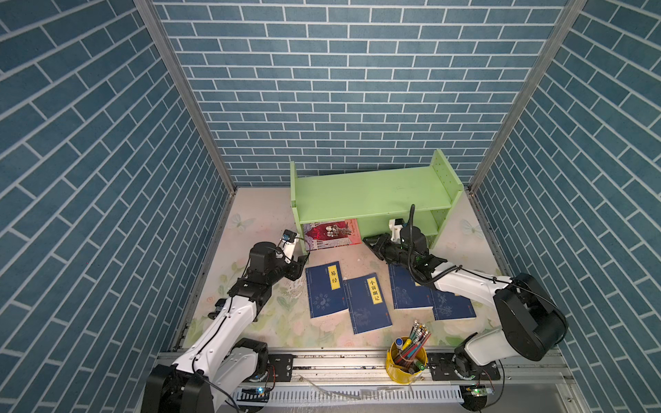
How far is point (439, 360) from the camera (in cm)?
76.0
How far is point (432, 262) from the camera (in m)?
0.678
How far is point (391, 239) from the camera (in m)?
0.801
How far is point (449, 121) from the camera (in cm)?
101.5
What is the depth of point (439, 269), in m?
0.650
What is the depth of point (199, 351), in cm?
44.8
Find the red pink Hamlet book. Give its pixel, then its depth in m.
(323, 234), 0.908 m
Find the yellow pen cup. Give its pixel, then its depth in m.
(406, 359), 0.689 m
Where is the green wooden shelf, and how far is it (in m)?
(371, 197), 0.837 m
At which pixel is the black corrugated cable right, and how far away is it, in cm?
(429, 280), 65.8 cm
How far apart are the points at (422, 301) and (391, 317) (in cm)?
12.2
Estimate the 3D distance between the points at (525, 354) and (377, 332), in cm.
44.0
